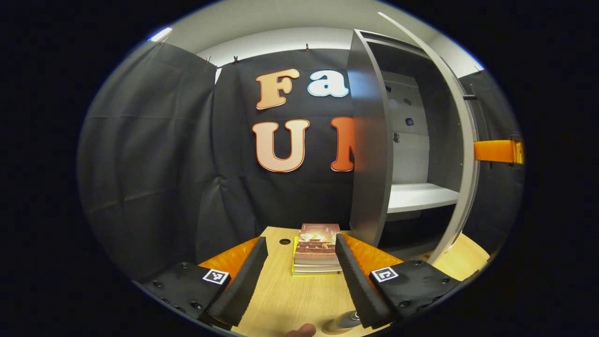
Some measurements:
[request] Tell which is farther away: the spot at pixel (381,161) or the spot at pixel (247,239).
[reply] The spot at pixel (247,239).
[request] Give me the direct distance from the spot at pixel (381,161) to the spot at pixel (182,134).
[reply] 34.0in.
[request] depth from camera for the spot at pixel (352,127)
[reply] 28.0in.
[request] How far does the camera sit from the spot at pixel (255,76)?
[reply] 31.3in.
[request] Say whether the spot at pixel (197,153) sits closer to the lens than the spot at pixel (182,134) does.
[reply] No.
[request] Tell me if the spot at pixel (213,126) is beyond 23in from the camera.
[reply] Yes.
[request] How far off is the spot at pixel (352,127) from the spot at pixel (255,76)?
[reply] 29.1in.
[request] How far off is the spot at pixel (213,126) from the spot at pixel (197,153)?
[reply] 8.9in.
